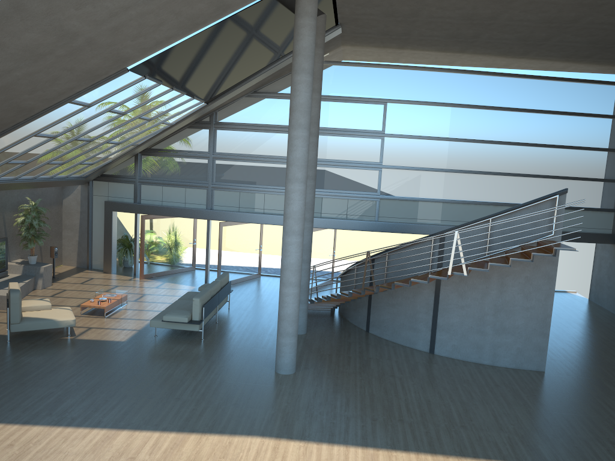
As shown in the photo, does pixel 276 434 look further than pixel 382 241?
No

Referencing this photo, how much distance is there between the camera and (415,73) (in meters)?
15.1

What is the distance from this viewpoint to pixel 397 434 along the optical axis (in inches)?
303

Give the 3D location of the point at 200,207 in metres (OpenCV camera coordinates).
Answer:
(-3.21, -0.68, 16.04)

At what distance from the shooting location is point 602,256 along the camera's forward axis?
1659cm

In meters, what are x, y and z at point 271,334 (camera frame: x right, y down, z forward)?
(-0.80, 2.31, 11.86)

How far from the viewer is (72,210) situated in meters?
17.2

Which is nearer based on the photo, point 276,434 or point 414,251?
point 276,434

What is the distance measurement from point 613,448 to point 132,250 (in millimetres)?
14878

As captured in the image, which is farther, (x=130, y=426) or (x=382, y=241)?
(x=382, y=241)

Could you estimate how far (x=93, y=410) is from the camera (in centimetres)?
787

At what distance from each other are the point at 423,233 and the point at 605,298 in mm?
6116

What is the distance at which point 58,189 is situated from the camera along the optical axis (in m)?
17.0

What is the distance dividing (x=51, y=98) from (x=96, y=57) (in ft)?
4.61

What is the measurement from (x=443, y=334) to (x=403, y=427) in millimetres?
3496

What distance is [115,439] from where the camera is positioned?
23.3 feet

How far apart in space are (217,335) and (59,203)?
8781 millimetres

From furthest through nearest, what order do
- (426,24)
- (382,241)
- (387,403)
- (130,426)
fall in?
(382,241) > (426,24) > (387,403) > (130,426)

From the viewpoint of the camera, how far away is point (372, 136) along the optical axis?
1527cm

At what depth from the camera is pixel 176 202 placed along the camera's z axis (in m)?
16.2

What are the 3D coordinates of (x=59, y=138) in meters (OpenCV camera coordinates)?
(-5.27, -1.95, 11.31)

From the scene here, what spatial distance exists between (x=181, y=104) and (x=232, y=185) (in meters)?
3.40

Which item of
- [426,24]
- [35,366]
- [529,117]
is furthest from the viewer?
[529,117]
